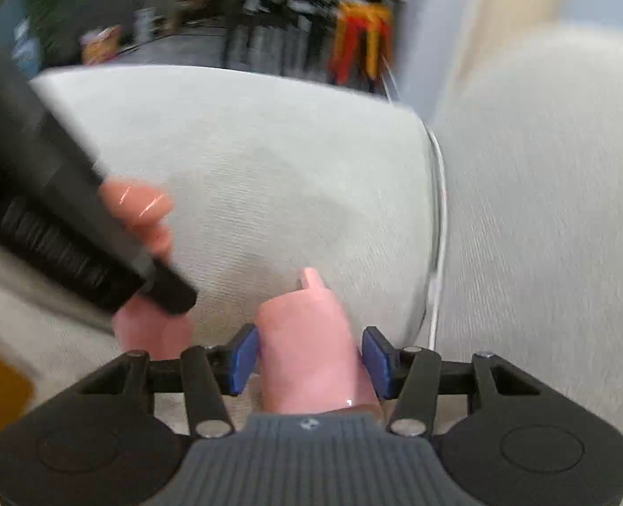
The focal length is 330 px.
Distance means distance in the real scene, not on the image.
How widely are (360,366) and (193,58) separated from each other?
112.55 inches

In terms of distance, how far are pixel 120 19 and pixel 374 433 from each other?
3.737 m

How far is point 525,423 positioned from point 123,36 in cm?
380.7

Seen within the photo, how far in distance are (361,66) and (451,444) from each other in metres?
2.314

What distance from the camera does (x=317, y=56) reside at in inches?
89.99

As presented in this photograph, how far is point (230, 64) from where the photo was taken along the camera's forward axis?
7.202ft

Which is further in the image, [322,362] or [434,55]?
[434,55]

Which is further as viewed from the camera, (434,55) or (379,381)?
(434,55)

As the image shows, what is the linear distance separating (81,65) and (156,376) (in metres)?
3.281

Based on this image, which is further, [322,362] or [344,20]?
[344,20]

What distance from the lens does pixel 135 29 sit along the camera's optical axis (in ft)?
8.419

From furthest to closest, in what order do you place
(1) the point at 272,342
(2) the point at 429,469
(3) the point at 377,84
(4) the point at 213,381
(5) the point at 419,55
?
(3) the point at 377,84
(5) the point at 419,55
(1) the point at 272,342
(4) the point at 213,381
(2) the point at 429,469

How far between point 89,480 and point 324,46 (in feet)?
8.995

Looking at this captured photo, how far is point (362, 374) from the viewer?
0.120 metres

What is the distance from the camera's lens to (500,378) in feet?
0.248

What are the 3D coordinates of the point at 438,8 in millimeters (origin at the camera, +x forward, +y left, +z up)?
(1160, -586, 1138)

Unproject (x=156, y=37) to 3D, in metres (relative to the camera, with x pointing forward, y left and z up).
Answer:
(2.980, 1.810, 2.504)

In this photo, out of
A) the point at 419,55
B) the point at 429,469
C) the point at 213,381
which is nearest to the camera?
the point at 429,469

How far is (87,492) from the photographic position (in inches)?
1.31

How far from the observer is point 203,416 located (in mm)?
60

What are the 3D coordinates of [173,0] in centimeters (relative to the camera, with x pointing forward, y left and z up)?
(308.1, 177.0, 322.7)

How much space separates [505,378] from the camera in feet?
0.244
